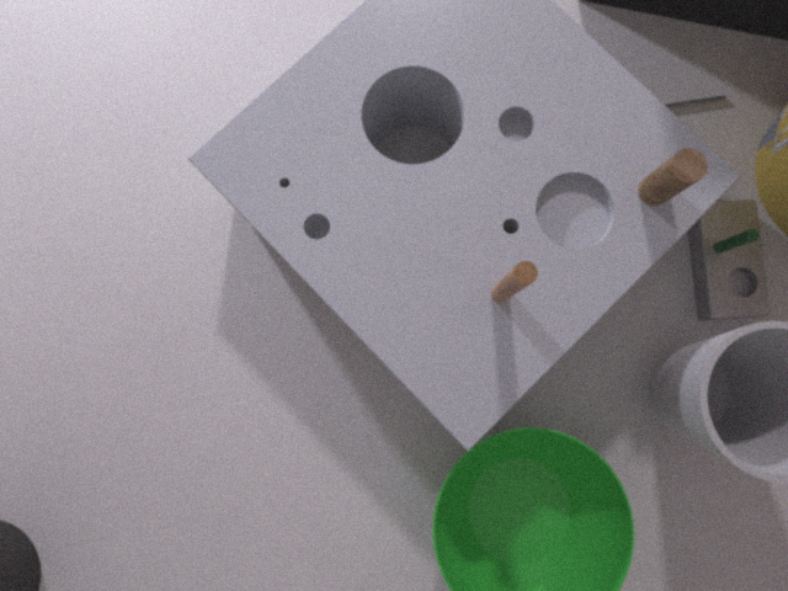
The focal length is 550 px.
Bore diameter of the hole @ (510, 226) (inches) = 0.3
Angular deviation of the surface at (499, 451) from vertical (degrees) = 37
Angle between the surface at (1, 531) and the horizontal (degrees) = 83
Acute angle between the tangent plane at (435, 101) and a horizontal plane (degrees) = 90
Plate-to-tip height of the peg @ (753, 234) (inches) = 1.2
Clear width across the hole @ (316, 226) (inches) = 0.5
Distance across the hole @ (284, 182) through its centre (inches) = 0.2
